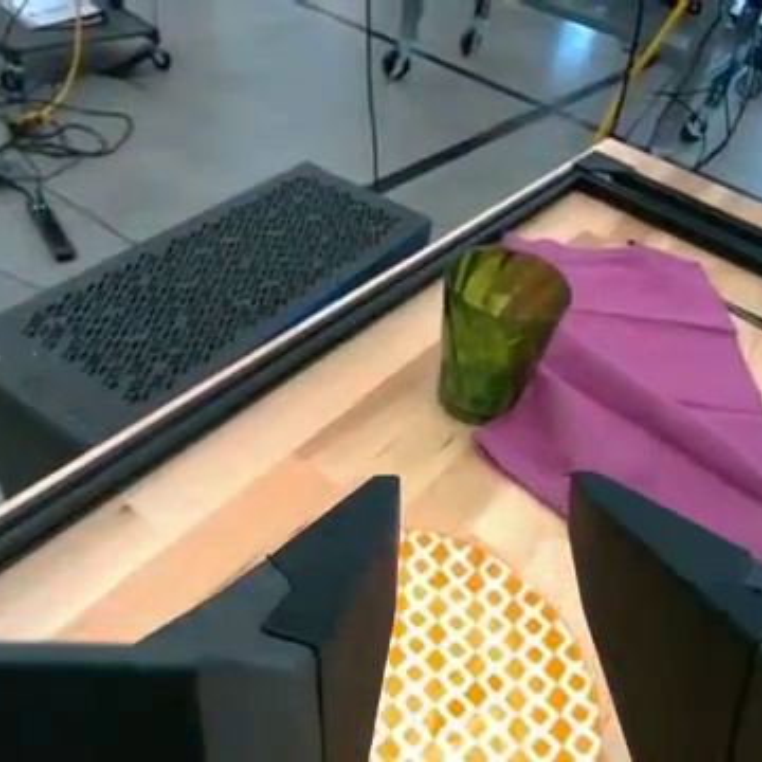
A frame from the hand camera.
What size is the cup at [500, 333] along its longest edge? 13.0 cm
Quick one: is the cup at [500, 333] under 4 cm wide? no
